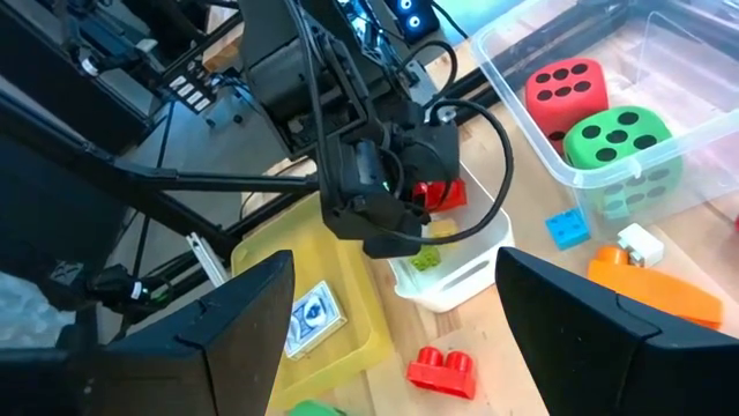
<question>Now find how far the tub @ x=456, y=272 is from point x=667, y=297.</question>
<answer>17.6 centimetres.</answer>
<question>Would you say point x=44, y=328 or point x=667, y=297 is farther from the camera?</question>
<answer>Point x=44, y=328.</answer>
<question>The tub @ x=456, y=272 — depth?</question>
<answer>37.5 centimetres.</answer>
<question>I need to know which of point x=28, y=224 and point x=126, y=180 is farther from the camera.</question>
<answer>Point x=28, y=224.</answer>
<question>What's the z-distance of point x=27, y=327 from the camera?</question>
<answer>200.6 centimetres.</answer>
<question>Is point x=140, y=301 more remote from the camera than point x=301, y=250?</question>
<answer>Yes.</answer>
